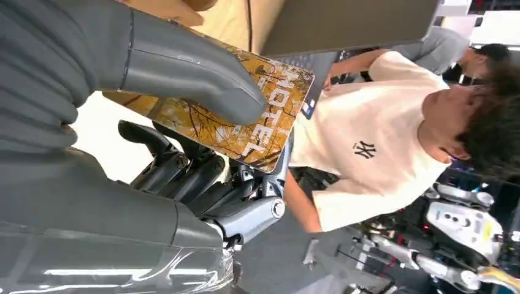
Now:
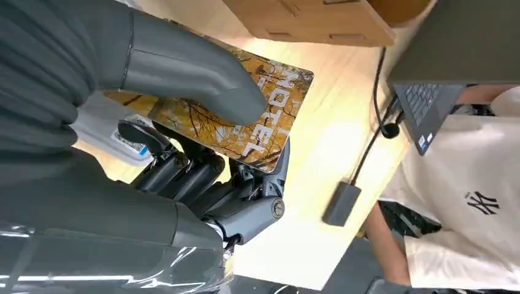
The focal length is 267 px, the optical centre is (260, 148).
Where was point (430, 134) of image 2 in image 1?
[312, 100]
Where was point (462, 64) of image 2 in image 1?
[301, 39]
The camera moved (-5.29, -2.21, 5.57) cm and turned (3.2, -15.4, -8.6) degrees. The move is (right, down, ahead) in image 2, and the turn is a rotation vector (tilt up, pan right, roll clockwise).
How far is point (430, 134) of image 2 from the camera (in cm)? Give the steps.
Same point in image 1: (312, 100)
Lens distortion: small
With the camera's turn undone = (312, 100) rotated by (-3.2, 15.4, 8.6) degrees = (398, 126)
Shift in x = 398 - 430 = -32 px
Pixels from centre = 398 - 260 = 138 px
Depth = (focal length × move right - pixels from centre × move ahead) / shift = (267 × (-5.29) - 138 × 5.57) / (-32) = (-1412.43 - 768.66) / (-32) = -2181.09 / (-32) = 68.2 cm
